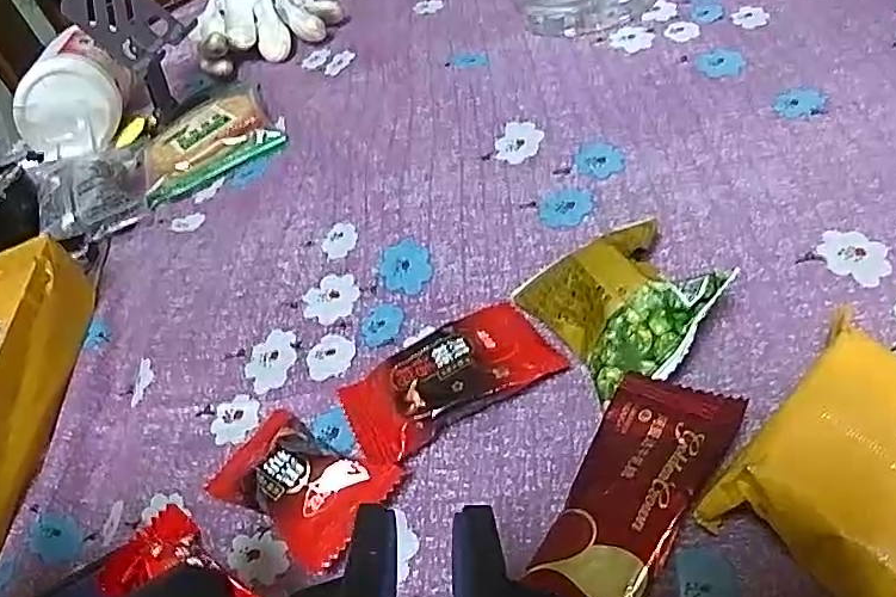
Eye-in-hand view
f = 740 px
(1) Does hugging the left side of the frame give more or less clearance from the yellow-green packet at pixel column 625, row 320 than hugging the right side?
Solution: More.
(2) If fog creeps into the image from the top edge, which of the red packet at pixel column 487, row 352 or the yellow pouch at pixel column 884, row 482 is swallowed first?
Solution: The red packet.
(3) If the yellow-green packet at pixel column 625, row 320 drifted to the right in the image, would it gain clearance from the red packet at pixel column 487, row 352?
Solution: Yes.
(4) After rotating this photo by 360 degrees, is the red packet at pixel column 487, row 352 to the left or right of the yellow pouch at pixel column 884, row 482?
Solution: Left.
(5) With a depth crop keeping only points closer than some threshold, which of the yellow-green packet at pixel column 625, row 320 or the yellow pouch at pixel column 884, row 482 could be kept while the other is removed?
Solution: The yellow pouch.
